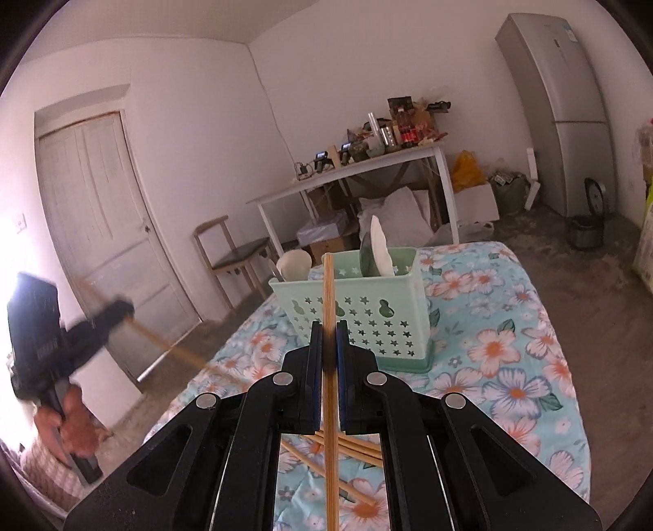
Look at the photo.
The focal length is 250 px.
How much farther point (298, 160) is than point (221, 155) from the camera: 0.68 m.
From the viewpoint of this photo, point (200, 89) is 1.62 m away.
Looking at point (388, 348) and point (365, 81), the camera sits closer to point (388, 348).
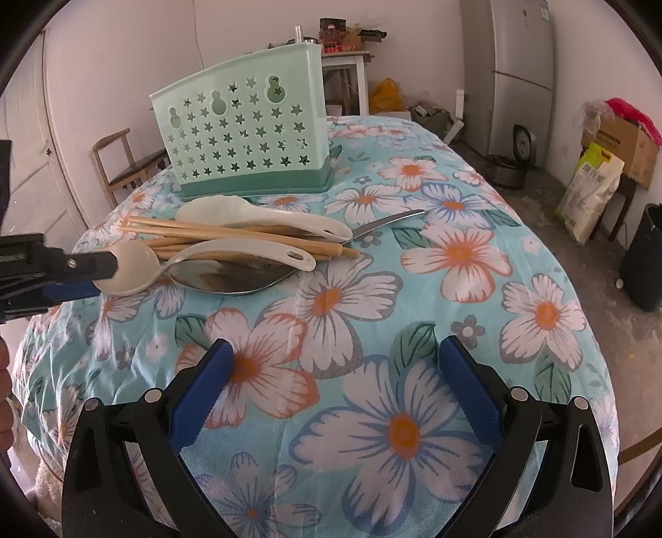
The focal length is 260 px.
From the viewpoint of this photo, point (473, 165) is 1.50 m away.
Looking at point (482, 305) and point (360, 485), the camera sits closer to point (360, 485).
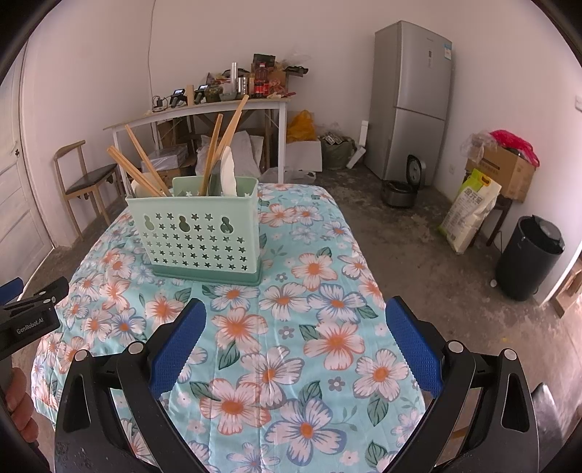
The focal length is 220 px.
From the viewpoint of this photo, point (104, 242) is 0.35 m away.
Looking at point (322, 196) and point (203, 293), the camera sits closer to point (203, 293).
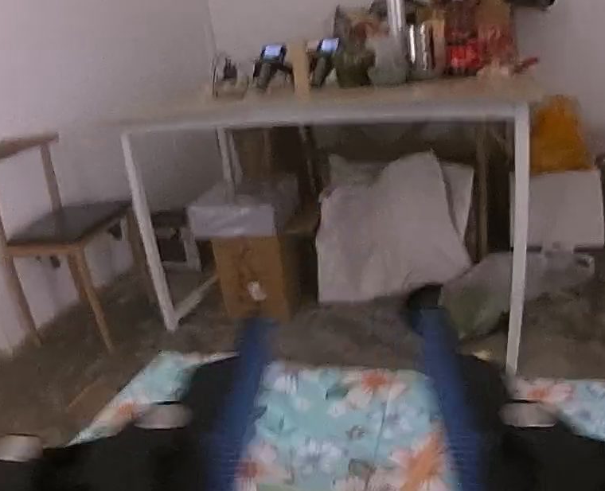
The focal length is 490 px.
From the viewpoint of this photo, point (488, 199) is 1.71 m away.
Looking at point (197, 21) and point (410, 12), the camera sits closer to point (410, 12).
